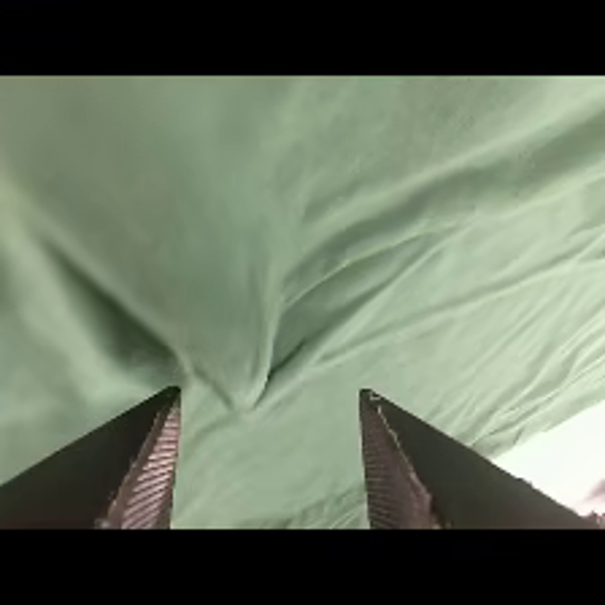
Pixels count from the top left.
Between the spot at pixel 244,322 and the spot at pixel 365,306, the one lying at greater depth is the spot at pixel 365,306.
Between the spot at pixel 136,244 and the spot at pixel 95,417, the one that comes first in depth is the spot at pixel 136,244.
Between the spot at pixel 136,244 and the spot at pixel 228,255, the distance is 30 millimetres.
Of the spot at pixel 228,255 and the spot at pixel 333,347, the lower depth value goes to the spot at pixel 228,255.
